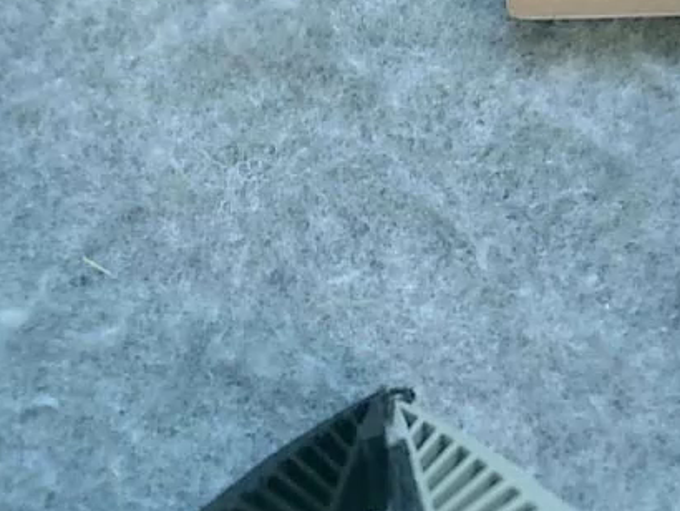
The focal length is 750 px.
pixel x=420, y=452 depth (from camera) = 107 mm
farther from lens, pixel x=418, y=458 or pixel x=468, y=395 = Pixel x=468, y=395
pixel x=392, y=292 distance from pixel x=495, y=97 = 40 mm
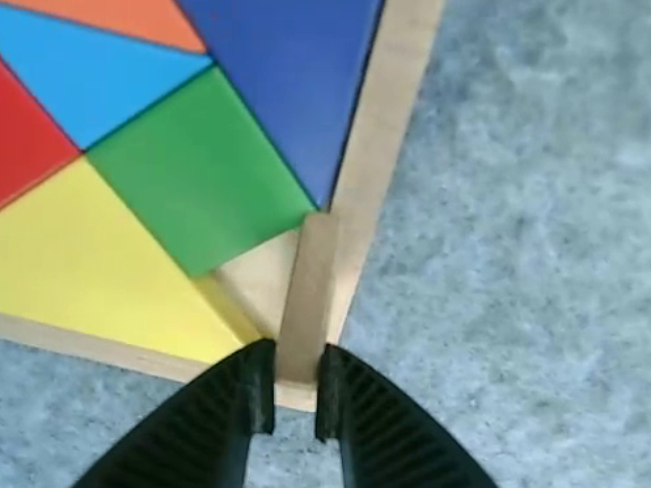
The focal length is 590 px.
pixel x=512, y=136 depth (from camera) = 119 mm
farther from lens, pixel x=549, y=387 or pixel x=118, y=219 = Pixel x=549, y=387
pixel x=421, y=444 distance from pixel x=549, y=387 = 71 mm
